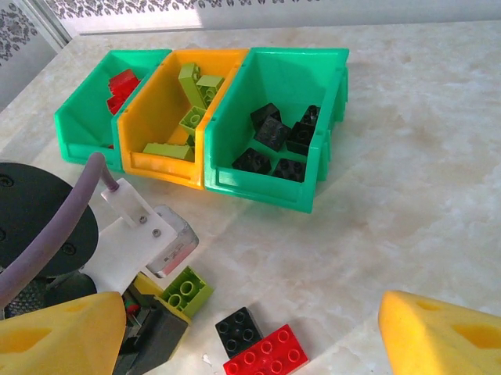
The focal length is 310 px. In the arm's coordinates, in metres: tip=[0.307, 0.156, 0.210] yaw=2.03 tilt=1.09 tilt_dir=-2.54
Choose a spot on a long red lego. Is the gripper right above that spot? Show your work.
Long red lego: at (277, 355)
Going straight down, the gripper lands at: (314, 369)
Gap right in the image ~ -0.027 m
Gap up in the image ~ 0.009 m
Image right, in the arm's axes = (cos(yaw), sin(yaw)) = (cos(2.03), sin(2.03)) = (-0.443, 0.896)
Image up, in the arm's axes = (-sin(yaw), cos(yaw)) = (-0.896, -0.443)
Move = gap right * image right + gap up * image up = -0.027 * (-0.443, 0.896) + 0.009 * (-0.896, -0.443) = (0.004, -0.028) m
New position = tip + move = (0.307, 0.156) + (0.004, -0.028) = (0.311, 0.128) m
Distance to move = sqrt(0.004**2 + (-0.028)**2) = 0.028 m
Lined up (within 0.02 m)? 0.028 >= 0.02, so no
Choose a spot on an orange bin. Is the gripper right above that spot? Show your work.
Orange bin: at (150, 120)
Going straight down, the gripper lands at: (314, 369)
Gap right in the image ~ -0.172 m
Gap up in the image ~ 0.284 m
Image right, in the arm's axes = (cos(yaw), sin(yaw)) = (cos(2.03), sin(2.03)) = (-0.443, 0.896)
Image up, in the arm's axes = (-sin(yaw), cos(yaw)) = (-0.896, -0.443)
Move = gap right * image right + gap up * image up = -0.172 * (-0.443, 0.896) + 0.284 * (-0.896, -0.443) = (-0.178, -0.280) m
New position = tip + move = (0.307, 0.156) + (-0.178, -0.280) = (0.129, -0.124) m
Distance to move = sqrt((-0.178)**2 + (-0.280)**2) = 0.332 m
Lined up (within 0.02 m)? 0.332 >= 0.02, so no
